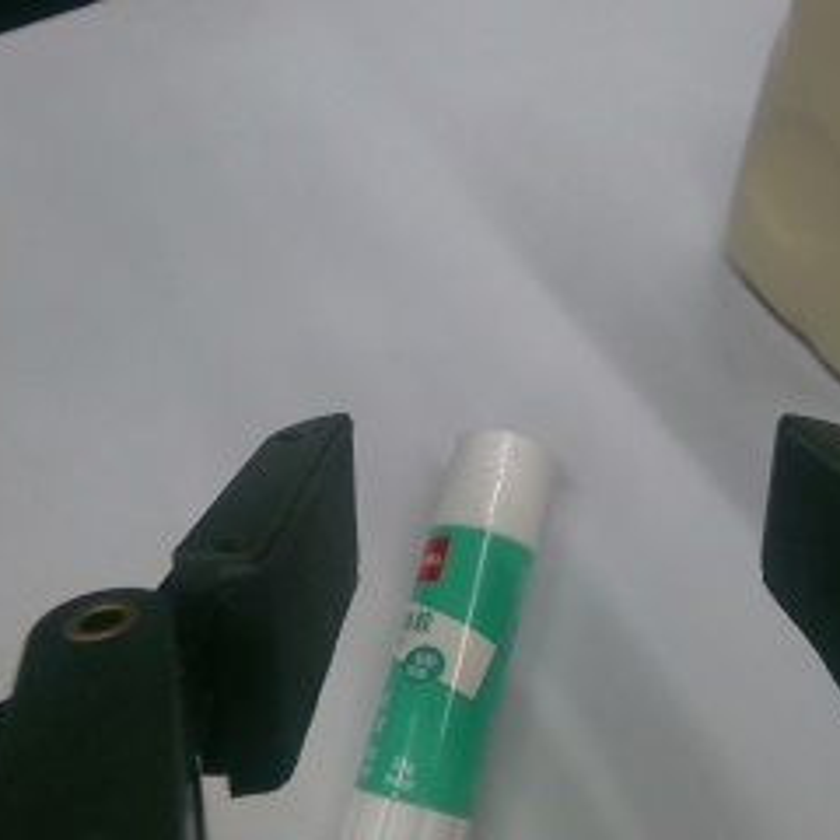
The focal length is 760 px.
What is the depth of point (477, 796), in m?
0.166
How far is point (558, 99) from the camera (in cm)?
27.8
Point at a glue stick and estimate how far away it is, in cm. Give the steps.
Position in the image: (425, 747)
Edges: (404, 629), (506, 656)
Size in pixels = sqrt((506 - 404)^2 + (656 - 629)^2) = 106 px
Actual size: about 2.3 cm
Distance from the camera = focal length * actual size / size in pixels = 760 * 2.3 / 106 = 16.5 cm
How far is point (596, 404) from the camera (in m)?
0.214
